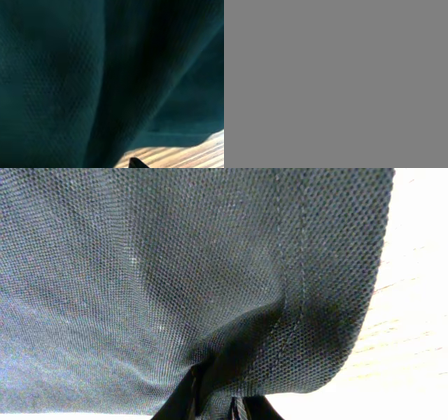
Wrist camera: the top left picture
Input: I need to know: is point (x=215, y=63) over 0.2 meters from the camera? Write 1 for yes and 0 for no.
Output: 0
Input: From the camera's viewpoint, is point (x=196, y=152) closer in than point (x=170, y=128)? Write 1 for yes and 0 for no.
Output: 0
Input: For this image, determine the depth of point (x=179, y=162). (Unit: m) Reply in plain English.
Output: Point (x=179, y=162) sits 0.153 meters from the camera.
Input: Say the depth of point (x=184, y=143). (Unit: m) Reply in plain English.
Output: From where the picture was taken, point (x=184, y=143) is about 0.142 meters away.
